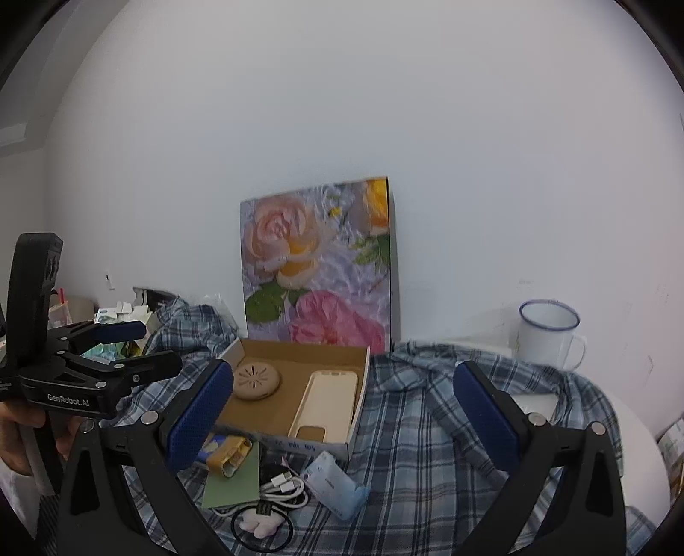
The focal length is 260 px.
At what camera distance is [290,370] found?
406 millimetres

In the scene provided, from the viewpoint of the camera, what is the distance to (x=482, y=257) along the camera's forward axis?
1.299ft

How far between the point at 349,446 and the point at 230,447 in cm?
13.1

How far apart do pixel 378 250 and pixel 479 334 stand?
25.4 centimetres

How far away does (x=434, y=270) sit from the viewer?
42.9 centimetres

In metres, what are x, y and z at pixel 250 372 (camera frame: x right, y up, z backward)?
(-0.145, -0.137, -0.382)

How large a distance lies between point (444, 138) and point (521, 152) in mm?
137

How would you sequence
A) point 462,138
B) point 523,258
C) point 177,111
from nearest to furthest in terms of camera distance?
point 462,138 < point 523,258 < point 177,111

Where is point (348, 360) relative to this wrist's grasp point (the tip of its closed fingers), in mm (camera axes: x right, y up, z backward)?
(9, -81, -273)

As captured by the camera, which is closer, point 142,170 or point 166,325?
point 166,325

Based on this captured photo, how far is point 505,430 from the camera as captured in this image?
0.060 meters

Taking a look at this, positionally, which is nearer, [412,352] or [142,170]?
[412,352]

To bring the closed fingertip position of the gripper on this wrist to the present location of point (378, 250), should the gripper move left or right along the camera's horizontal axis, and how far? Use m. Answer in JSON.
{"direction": "right", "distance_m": 0.053}

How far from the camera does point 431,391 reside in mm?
302

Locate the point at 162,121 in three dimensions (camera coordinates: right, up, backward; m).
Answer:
(-0.487, 0.445, -0.479)

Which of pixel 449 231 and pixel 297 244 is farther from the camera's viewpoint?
pixel 297 244

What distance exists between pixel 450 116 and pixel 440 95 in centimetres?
4.3

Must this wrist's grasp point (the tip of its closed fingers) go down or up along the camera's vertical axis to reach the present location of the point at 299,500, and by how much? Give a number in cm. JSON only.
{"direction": "down", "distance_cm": 17.5}

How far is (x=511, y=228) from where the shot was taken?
0.364m

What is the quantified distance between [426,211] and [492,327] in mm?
246

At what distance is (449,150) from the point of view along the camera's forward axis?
354mm

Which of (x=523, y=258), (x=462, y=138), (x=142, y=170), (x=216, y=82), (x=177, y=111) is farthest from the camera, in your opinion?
(x=142, y=170)

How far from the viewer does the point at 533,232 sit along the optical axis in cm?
35.2

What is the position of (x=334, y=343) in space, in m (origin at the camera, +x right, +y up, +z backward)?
(-0.012, -0.097, -0.437)

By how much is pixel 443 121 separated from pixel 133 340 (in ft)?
1.661

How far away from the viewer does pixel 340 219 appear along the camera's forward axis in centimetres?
40.5

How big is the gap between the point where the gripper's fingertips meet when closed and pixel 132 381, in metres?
0.129
